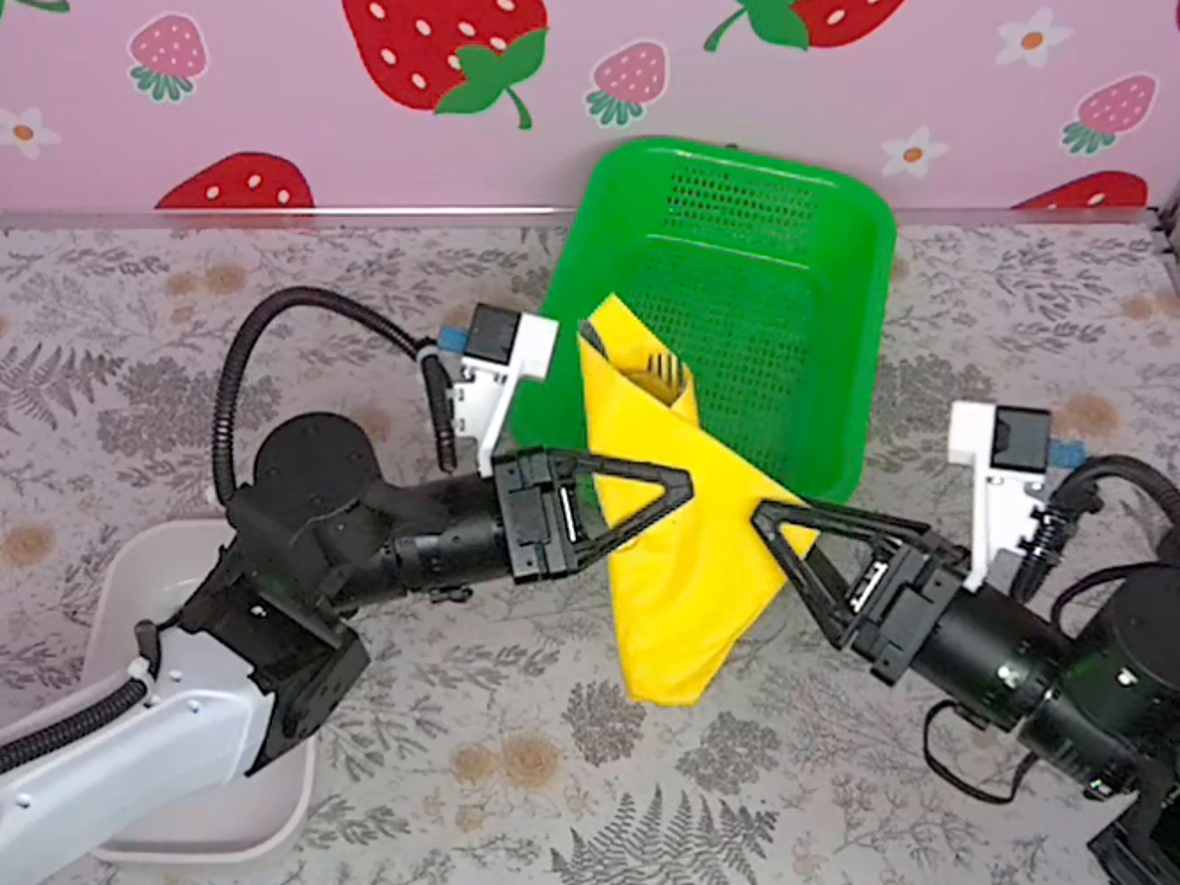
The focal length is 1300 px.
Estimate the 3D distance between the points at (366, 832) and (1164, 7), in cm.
93.6
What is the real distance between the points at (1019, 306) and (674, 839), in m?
0.597
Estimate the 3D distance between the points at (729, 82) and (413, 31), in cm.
28.6
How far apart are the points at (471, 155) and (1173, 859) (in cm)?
82.7
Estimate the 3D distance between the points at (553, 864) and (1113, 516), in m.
0.530
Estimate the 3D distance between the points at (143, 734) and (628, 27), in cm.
77.1
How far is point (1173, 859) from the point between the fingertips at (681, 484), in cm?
27.5
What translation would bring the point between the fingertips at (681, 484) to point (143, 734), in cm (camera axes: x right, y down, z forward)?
-24.5, 8.9, -14.5
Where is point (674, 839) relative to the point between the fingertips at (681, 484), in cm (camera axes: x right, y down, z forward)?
2.1, 26.0, 18.6
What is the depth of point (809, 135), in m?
1.215
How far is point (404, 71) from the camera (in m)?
1.161
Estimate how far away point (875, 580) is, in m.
0.625
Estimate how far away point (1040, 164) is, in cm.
123.9
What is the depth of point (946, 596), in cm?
59.8
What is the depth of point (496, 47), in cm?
114.1
